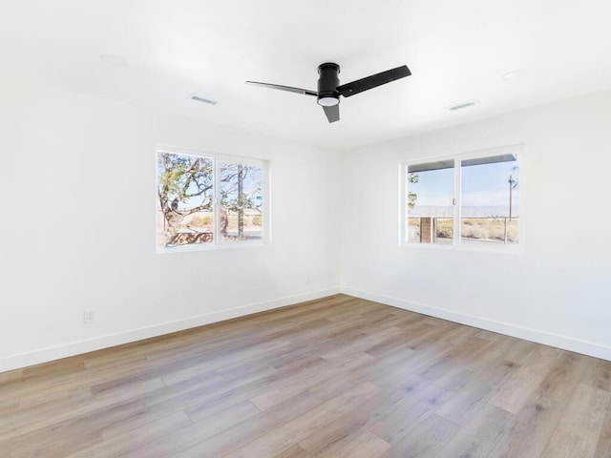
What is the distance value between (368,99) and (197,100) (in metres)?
1.69

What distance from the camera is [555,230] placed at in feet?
10.2

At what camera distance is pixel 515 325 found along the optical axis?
11.0 feet

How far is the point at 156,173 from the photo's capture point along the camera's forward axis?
3.37m

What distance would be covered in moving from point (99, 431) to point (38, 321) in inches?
58.8

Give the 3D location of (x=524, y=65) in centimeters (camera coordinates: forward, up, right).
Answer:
(234, 125, 167)

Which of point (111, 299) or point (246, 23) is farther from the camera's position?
point (111, 299)

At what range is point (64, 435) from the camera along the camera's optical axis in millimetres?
1846

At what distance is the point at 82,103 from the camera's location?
115 inches

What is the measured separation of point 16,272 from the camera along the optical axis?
2654mm

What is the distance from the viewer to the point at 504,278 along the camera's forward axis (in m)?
3.45

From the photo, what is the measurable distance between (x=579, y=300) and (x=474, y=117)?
217cm

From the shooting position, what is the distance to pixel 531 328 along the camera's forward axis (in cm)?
326

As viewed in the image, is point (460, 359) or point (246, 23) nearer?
point (246, 23)

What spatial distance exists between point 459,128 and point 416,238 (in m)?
1.55

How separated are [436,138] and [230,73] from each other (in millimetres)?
2799

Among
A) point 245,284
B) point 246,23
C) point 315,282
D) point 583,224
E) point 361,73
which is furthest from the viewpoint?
point 315,282

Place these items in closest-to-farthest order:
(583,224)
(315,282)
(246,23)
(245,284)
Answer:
(246,23) → (583,224) → (245,284) → (315,282)

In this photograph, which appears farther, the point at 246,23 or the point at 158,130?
the point at 158,130

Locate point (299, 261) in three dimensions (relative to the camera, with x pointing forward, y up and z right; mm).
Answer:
(4762, -511, -96)

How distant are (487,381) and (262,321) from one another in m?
2.48

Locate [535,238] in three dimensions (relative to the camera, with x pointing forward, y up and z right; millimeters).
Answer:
(3229, -95, 2417)

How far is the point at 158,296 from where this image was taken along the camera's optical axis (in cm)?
340
